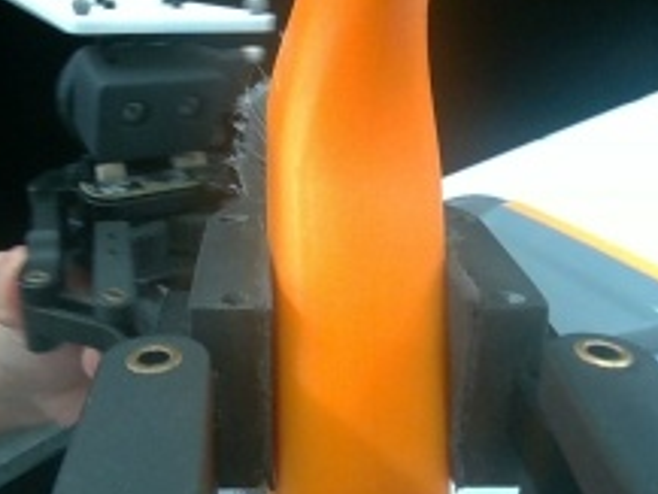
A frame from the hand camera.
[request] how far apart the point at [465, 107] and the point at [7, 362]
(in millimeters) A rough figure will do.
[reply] 998
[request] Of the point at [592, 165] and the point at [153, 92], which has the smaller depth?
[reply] point at [153, 92]
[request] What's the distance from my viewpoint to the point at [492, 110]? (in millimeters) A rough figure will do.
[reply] 1176
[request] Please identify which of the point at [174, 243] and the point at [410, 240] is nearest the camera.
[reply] point at [410, 240]
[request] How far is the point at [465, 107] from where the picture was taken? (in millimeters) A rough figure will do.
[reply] 1155
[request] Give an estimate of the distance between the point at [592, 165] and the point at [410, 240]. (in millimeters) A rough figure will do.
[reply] 453
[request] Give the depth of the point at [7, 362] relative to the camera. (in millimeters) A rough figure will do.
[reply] 275
